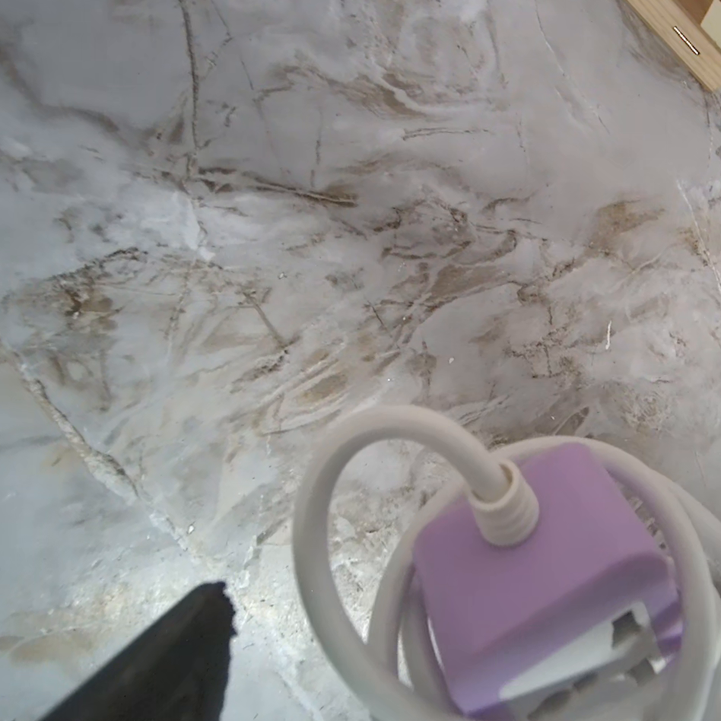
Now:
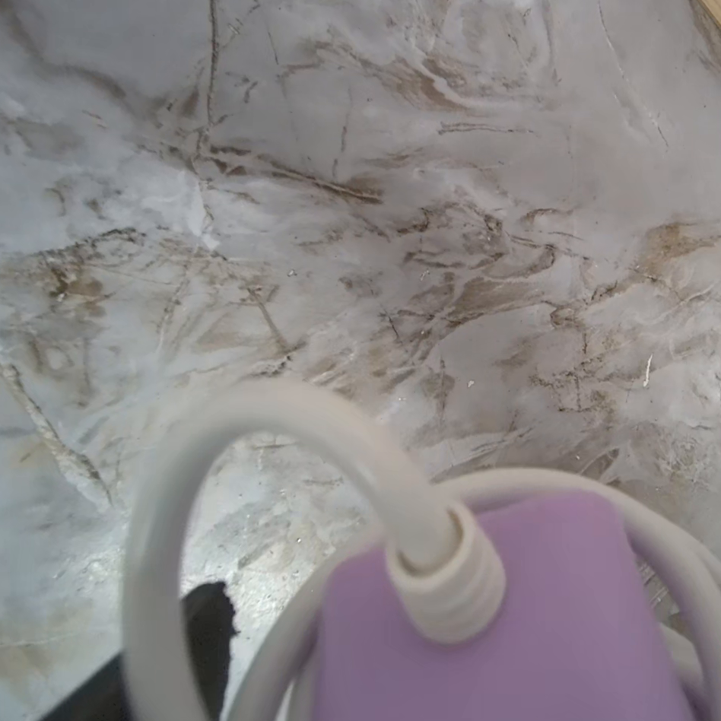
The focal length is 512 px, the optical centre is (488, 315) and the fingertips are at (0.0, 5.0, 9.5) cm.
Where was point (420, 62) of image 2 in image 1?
[380, 77]
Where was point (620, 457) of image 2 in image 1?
[590, 414]
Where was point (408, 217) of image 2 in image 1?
[382, 217]
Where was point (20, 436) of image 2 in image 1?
[51, 443]
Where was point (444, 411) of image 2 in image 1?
[430, 387]
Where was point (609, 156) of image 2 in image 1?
[557, 146]
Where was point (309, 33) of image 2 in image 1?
[279, 59]
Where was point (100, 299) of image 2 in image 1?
[112, 313]
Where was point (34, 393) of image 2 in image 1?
[59, 403]
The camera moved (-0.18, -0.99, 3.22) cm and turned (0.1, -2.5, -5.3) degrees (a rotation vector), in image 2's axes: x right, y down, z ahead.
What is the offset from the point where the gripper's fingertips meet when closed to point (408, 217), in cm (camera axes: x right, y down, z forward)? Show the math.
Match in image 1: (382, 217)
Lens distortion: small
With the camera's turn undone = (382, 217) rotated by (-0.1, 2.5, 5.3) degrees = (414, 210)
Shift in y = 210 - 217 = -7 px, too small to triangulate
Depth by eye ≈ 26.1 cm
Right of the camera ≈ -4.1 cm
Down from the camera ≈ -4.7 cm
From the fingertips = (right, down, depth) - fingertips = (-4.1, -4.7, 26.1) - (0.0, 5.0, 9.5) = (-4.1, -9.7, 16.6) cm
Is that point where the fingertips would close? no
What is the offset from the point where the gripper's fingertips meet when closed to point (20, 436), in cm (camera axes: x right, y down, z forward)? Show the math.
Match in image 1: (51, 443)
Lens distortion: small
With the camera's turn undone = (51, 443) rotated by (-0.1, 2.5, 5.3) degrees = (79, 401)
Shift in x = 79 - 20 = 59 px
Pixels from centre = 79 - 488 = -409 px
Depth = (focal length × move right - pixels from centre × move ahead) / shift = (512 × (-0.18) - (-409) × 3.22) / 59 = (-92.16 - (-1316.98)) / 59 = 1224.82 / 59 = 20.8 cm
Right of the camera ≈ -19.0 cm
Down from the camera ≈ 4.6 cm
From the fingertips = (right, down, depth) - fingertips = (-19.0, 4.6, 20.8) - (0.0, 5.0, 9.5) = (-19.0, -0.4, 11.3) cm
Is that point where the fingertips would close? no
